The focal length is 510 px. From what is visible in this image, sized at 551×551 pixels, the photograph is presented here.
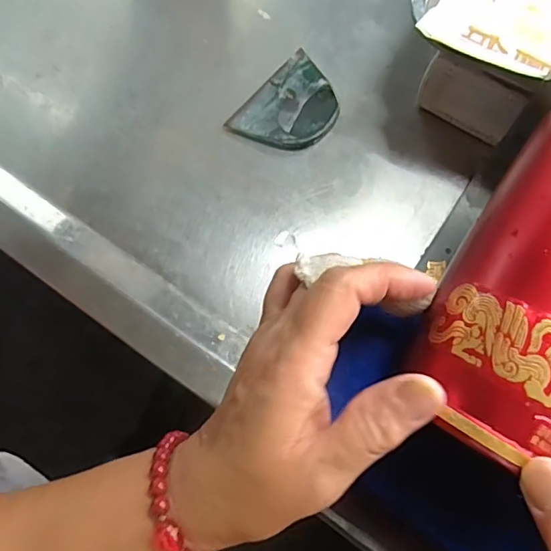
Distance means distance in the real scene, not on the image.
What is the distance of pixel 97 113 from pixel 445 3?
31.5 cm

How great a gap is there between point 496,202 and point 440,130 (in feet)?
0.511

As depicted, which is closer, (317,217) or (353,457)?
(353,457)

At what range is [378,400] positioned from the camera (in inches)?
7.60

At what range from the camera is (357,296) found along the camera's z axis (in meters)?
0.206

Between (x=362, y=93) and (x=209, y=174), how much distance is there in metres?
0.130

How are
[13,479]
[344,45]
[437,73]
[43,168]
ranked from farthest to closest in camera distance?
[43,168], [344,45], [437,73], [13,479]

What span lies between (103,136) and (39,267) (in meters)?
0.210

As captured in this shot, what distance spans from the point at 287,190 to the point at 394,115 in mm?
101

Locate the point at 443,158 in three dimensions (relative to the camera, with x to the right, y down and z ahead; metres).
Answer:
(0.118, -0.082, 0.359)

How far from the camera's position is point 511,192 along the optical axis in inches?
9.04

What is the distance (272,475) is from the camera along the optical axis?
191 millimetres

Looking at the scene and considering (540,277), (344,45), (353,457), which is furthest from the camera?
(344,45)

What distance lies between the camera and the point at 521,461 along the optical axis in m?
0.189

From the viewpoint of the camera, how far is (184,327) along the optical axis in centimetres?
31.1

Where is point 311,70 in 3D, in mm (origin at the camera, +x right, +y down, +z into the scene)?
(26, -151, 378)

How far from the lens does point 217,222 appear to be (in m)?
0.343

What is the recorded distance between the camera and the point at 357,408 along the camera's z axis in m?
0.195

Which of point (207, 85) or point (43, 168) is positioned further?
point (43, 168)

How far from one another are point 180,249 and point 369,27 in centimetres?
23.6

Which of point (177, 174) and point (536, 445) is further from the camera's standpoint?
point (177, 174)

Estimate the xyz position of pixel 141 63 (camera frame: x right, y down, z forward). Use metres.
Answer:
(-0.126, -0.200, 0.483)

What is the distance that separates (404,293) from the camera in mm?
213
